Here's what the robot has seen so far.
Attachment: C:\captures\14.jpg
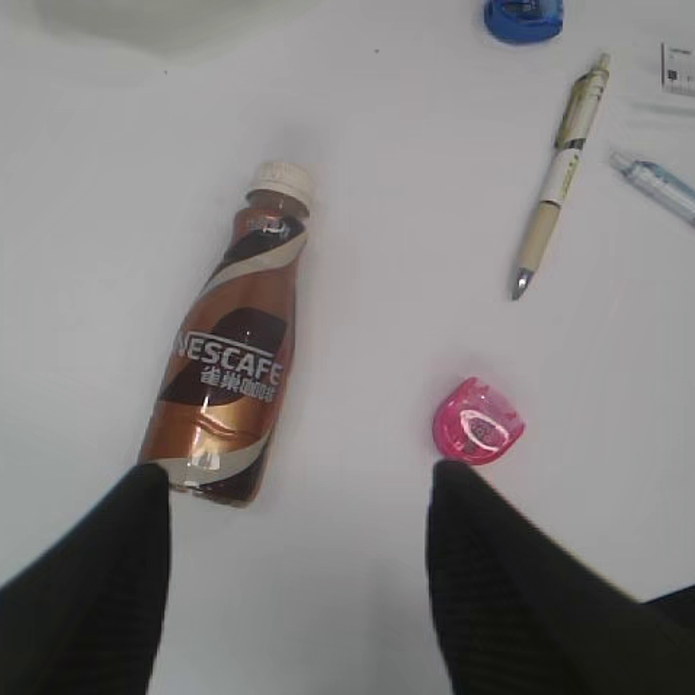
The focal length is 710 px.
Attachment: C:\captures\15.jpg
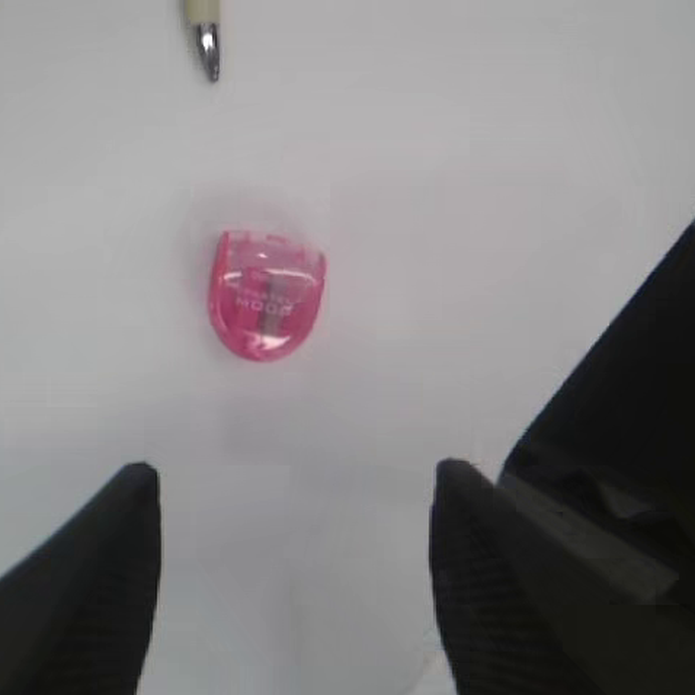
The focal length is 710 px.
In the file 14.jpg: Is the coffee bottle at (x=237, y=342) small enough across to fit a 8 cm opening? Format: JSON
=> {"value": true}
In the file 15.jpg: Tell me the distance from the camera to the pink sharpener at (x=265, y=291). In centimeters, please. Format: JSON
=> {"value_cm": 22.5}
